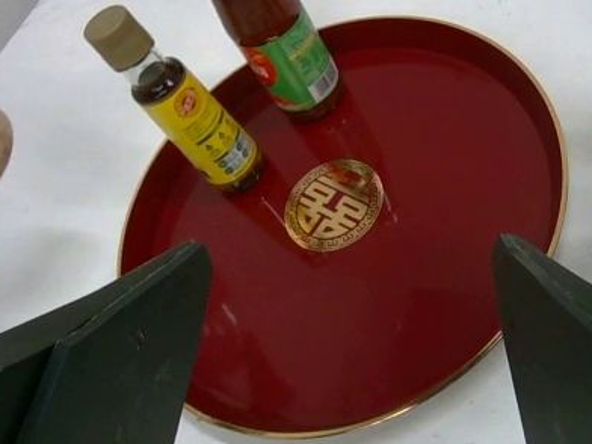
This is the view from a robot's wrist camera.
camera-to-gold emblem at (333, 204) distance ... 39.6 cm
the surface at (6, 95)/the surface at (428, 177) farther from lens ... the surface at (6, 95)
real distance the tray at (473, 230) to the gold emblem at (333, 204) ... 9.8 cm
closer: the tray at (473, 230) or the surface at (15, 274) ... the tray at (473, 230)
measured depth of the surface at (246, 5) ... 35.8 cm
